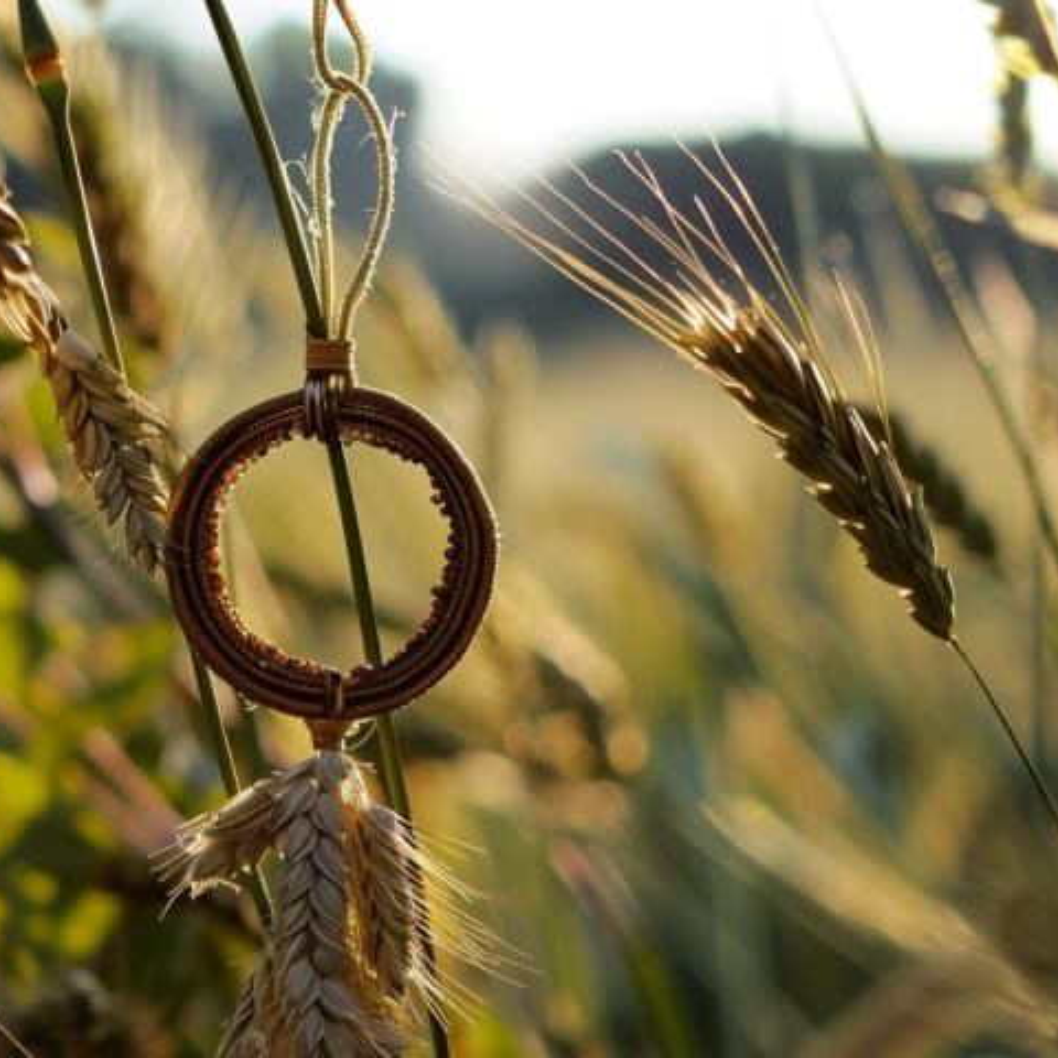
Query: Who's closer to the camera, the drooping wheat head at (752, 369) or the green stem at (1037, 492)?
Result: the drooping wheat head
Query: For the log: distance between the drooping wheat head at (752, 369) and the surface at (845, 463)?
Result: around 24 millimeters
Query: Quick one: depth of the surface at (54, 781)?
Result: around 434 millimeters
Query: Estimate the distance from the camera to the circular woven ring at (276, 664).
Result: around 248 millimeters
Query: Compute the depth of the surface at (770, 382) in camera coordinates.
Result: around 256 millimeters
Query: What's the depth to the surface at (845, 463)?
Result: around 257 millimeters
